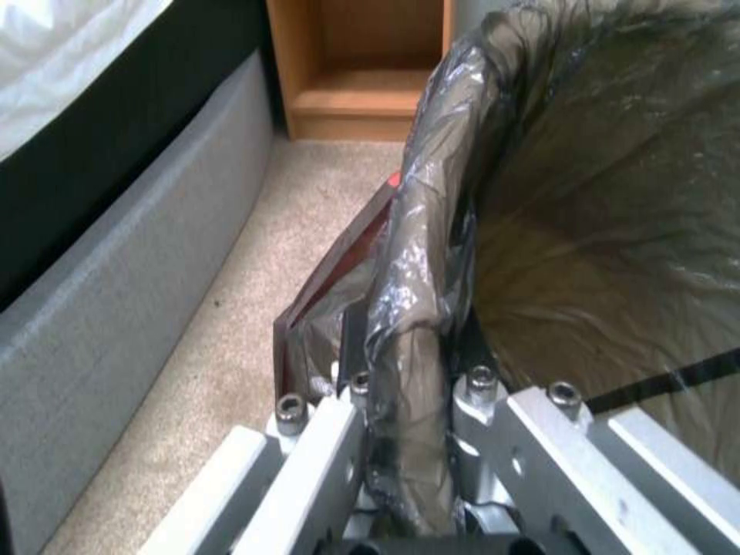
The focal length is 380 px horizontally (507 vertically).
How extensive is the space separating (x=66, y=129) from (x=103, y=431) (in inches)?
11.17

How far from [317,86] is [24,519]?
886 mm

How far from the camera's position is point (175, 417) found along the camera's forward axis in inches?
21.41

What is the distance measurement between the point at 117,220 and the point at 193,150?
0.531 feet

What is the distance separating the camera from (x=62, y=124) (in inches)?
16.50

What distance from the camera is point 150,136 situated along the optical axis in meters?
0.559

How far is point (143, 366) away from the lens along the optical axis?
0.550 metres

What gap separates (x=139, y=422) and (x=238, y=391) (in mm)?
139

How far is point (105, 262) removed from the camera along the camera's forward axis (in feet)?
1.544

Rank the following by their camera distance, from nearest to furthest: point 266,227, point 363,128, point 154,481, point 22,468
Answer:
point 22,468 < point 154,481 < point 266,227 < point 363,128

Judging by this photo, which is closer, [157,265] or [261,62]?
[157,265]

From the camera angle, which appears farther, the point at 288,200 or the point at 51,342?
the point at 288,200

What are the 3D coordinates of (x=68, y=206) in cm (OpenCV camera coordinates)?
(-35.2, -6.4, 44.6)

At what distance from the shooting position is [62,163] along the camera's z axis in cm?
42.9

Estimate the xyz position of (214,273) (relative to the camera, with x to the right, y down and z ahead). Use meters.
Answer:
(-0.283, -0.007, 0.706)

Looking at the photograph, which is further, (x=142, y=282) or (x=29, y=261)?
(x=142, y=282)

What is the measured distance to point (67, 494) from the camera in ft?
1.505

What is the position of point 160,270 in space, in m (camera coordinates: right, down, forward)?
(-0.307, -0.009, 0.564)

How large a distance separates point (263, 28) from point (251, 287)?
0.473 meters

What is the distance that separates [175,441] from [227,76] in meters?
0.520

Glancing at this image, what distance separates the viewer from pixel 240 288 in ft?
2.282

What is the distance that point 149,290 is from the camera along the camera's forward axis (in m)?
0.547

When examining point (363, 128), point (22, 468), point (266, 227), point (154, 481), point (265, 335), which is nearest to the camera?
point (22, 468)
